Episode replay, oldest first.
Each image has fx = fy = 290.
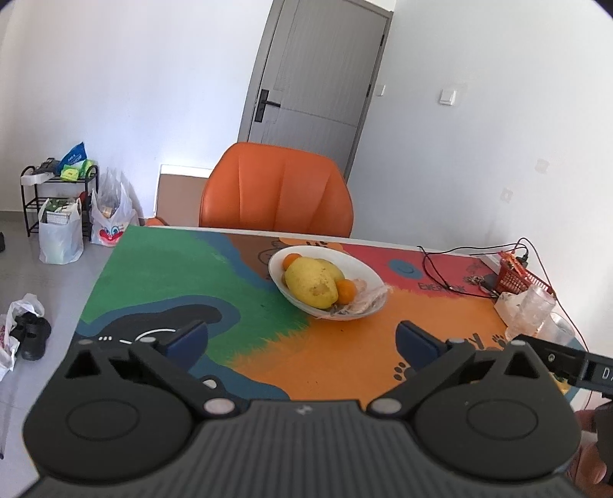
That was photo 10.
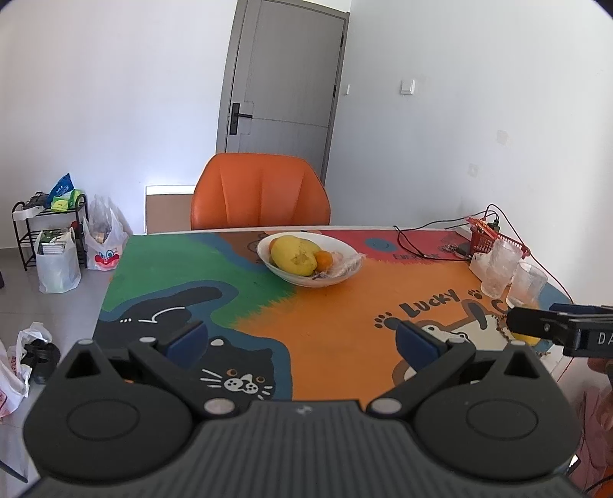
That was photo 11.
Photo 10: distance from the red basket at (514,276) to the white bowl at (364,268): 49.4 cm
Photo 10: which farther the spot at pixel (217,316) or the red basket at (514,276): The red basket at (514,276)
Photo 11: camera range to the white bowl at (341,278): 48.8 cm
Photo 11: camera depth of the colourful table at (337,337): 39.8 cm
